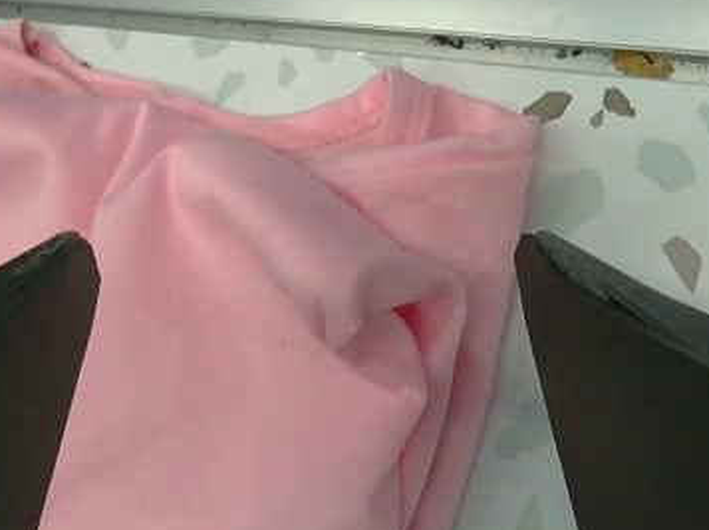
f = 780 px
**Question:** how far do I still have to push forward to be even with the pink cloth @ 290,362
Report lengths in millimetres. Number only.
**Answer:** 11

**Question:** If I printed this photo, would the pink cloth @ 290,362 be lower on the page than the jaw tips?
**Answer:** yes

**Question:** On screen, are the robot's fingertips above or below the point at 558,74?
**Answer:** below

